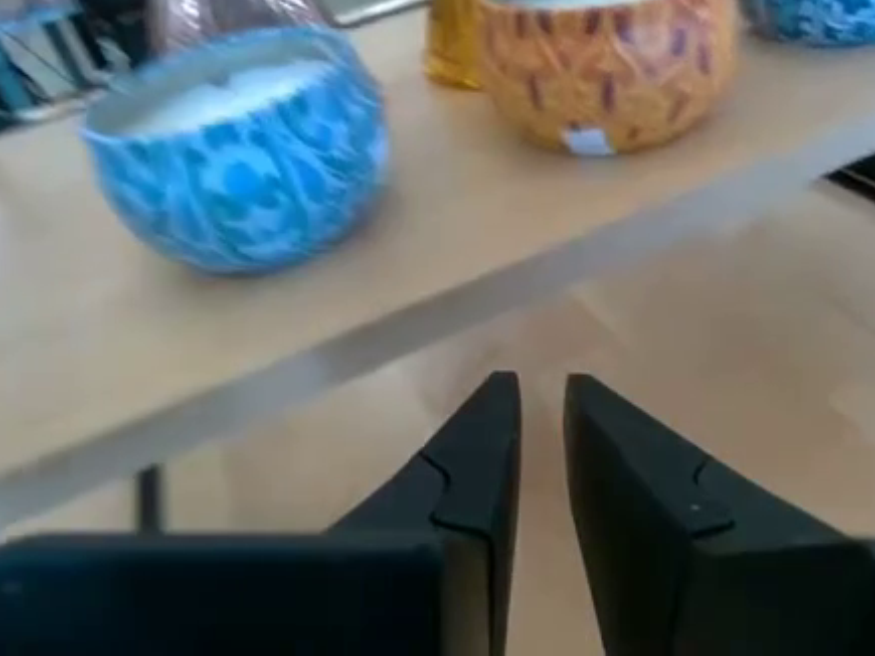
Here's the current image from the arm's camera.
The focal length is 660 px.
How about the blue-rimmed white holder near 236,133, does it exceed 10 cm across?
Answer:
no
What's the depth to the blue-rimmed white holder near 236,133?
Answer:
approx. 11.7 cm
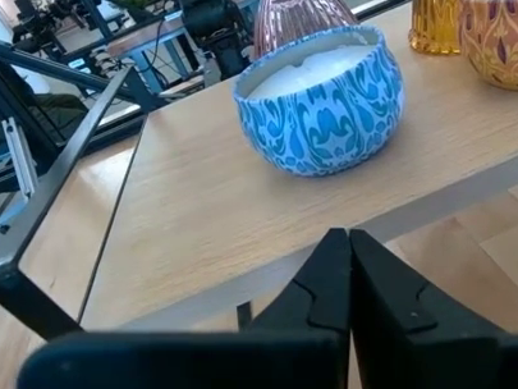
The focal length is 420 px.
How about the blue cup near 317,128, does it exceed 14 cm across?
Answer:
no
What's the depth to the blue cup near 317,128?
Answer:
approx. 13.1 cm
